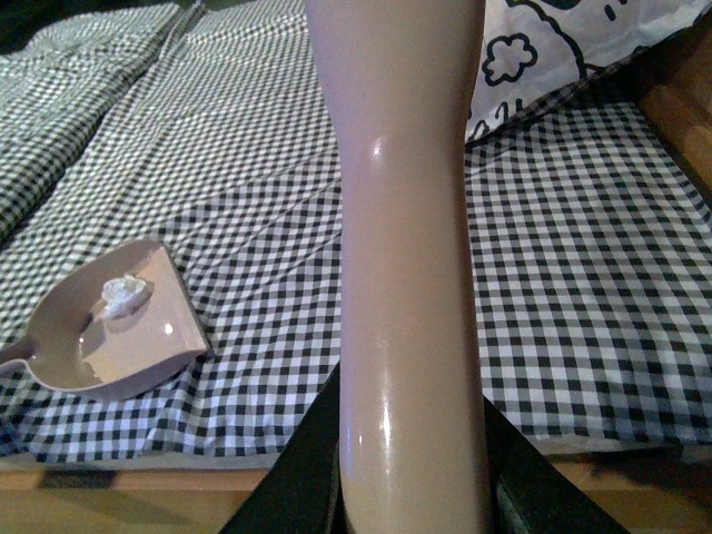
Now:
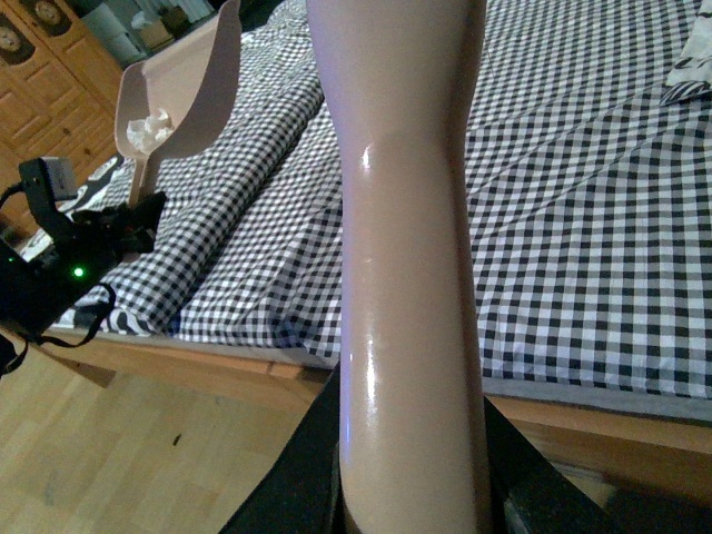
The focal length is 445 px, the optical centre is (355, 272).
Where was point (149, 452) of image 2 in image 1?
out of view
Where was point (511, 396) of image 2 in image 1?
hidden
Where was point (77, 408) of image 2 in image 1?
out of view
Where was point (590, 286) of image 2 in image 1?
[333, 346]
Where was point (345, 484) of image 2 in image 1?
on the gripper
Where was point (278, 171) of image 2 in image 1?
[23, 228]
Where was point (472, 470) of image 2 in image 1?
on the gripper
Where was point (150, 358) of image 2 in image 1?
out of view
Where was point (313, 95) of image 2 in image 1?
[71, 139]
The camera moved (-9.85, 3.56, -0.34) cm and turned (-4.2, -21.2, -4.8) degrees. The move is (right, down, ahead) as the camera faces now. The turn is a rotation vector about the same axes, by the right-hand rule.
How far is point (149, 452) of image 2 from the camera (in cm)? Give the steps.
Match in image 1: out of view, so can't triangulate
Estimated depth ≈ 129.9 cm
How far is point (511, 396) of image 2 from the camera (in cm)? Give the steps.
Match in image 1: hidden, so can't triangulate
Estimated depth ≈ 50.3 cm
